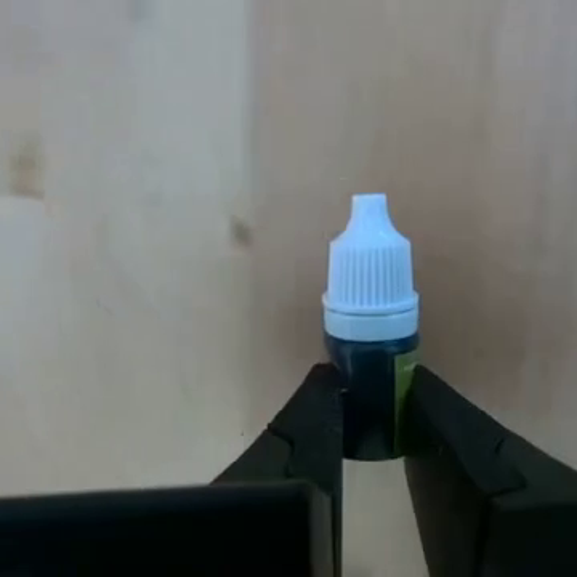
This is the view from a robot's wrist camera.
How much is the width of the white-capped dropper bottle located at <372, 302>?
1.6 cm
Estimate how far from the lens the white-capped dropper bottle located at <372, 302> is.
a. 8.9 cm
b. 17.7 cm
a
